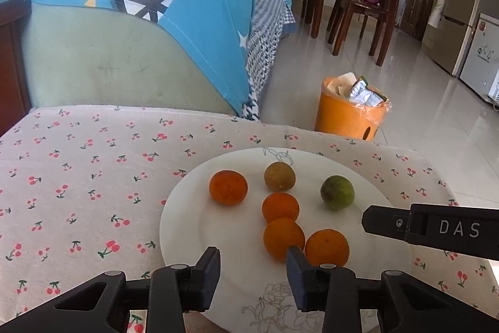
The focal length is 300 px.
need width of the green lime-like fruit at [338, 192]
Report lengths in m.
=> That'd be about 0.030 metres.
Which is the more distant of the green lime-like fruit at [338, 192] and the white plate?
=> The green lime-like fruit is more distant.
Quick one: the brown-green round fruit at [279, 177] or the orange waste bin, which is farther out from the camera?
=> The orange waste bin, it's more distant.
